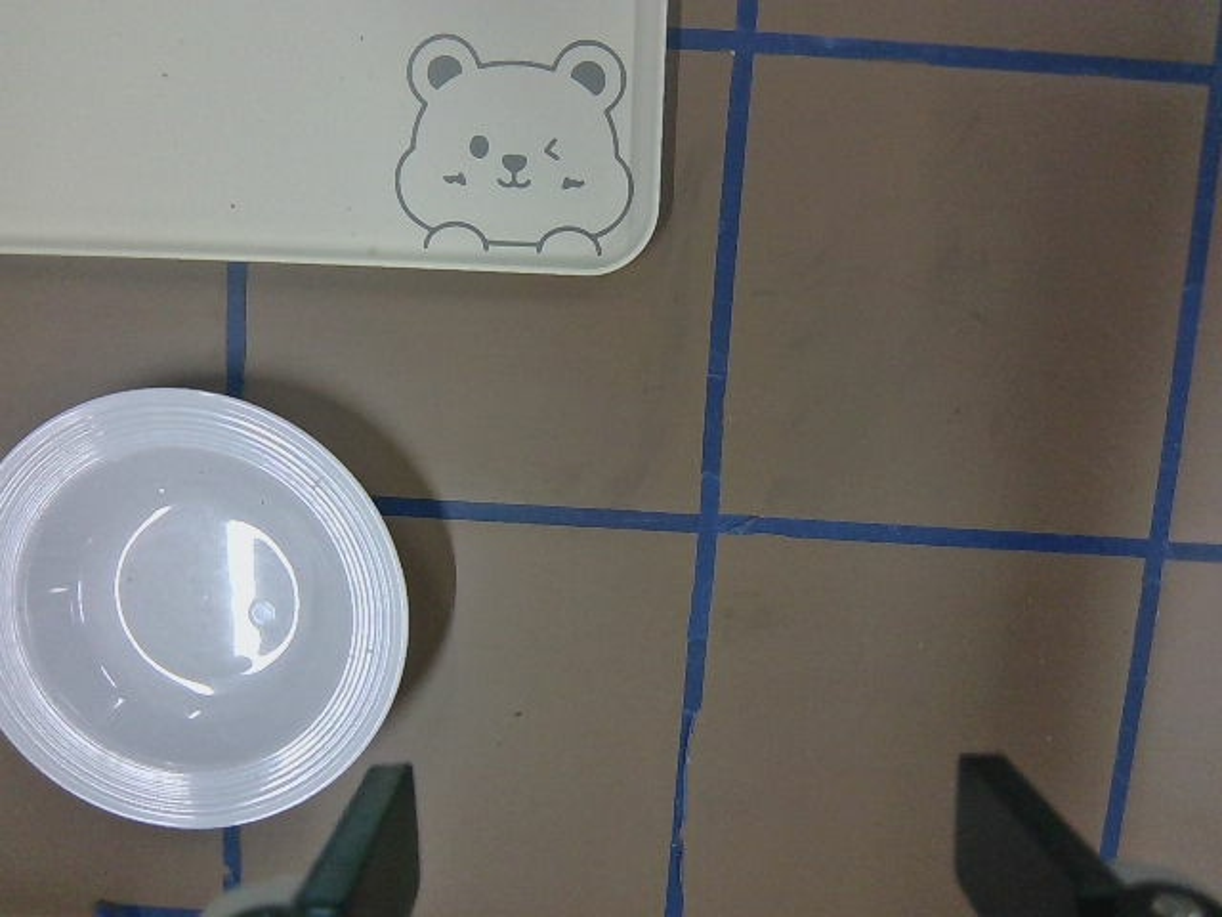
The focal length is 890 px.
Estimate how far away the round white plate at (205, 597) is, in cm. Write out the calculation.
Physical size: about 22.6 cm
Edges: (204, 392), (204, 826)
Apparent size = 826 - 392 = 434 px
Depth = focal length * physical size / apparent size = 890 * 22.6 / 434 = 46.3 cm
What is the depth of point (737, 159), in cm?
43.8
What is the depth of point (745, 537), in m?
0.466
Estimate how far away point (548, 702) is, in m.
0.479
